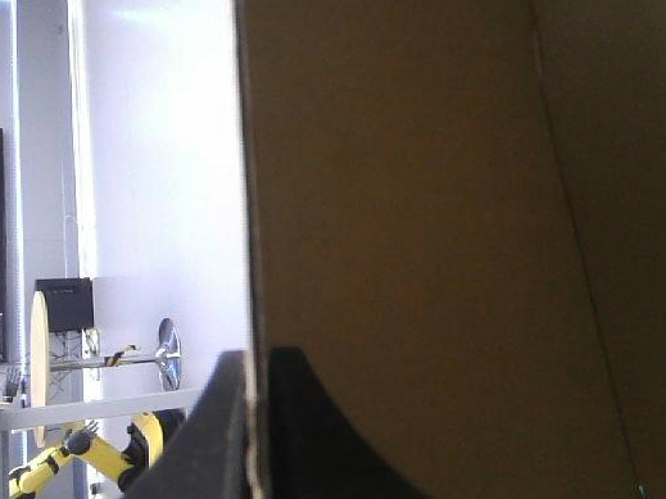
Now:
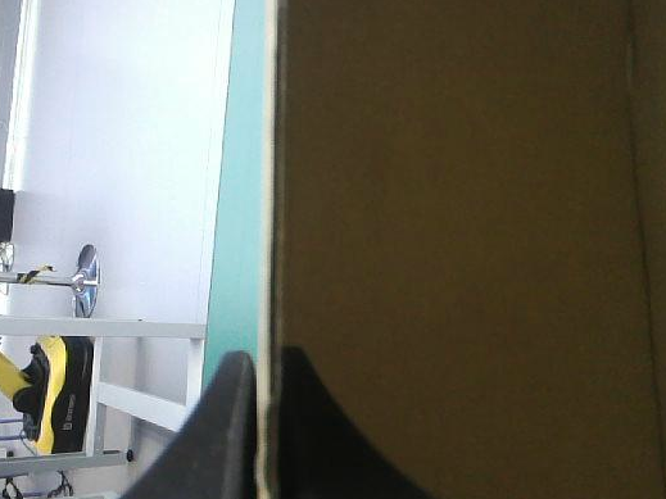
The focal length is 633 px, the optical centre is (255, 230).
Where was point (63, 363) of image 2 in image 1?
[159, 439]
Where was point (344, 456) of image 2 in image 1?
on the gripper
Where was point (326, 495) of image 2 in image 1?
on the gripper
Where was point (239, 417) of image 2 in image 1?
on the gripper
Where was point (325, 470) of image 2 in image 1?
on the gripper
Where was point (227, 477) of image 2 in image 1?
on the gripper
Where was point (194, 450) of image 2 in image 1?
on the gripper
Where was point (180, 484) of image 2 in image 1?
on the gripper
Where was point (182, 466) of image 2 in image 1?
on the gripper
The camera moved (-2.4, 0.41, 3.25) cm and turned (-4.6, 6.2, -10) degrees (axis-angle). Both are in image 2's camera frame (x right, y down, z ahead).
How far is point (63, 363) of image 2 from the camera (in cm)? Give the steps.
In image 1: (159, 439)
Lens distortion: small
Corrected for the turn = (159, 439) rotated by (4.6, -6.2, 10) degrees = (60, 363)
Disparity in x = 60 - 63 = -3 px, too small to triangulate
Estimated depth ≈ 231.5 cm
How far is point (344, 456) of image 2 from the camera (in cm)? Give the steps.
In image 1: it moves with the camera, so can't triangulate
Estimated depth ≈ 8.0 cm
